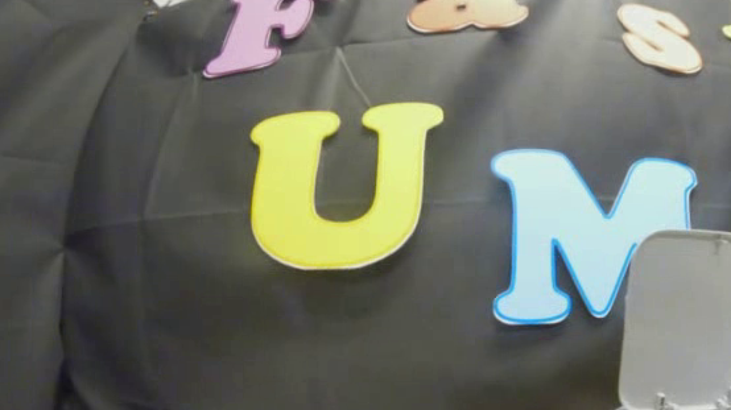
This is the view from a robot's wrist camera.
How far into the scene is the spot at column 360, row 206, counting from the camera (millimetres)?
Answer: 729
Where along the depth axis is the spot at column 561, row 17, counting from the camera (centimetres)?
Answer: 77.7
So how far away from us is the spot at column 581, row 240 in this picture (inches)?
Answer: 24.6
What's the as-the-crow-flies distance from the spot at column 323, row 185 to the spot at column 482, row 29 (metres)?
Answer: 0.489
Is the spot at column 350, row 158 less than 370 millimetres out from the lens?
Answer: No.
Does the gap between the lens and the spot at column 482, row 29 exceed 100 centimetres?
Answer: No.
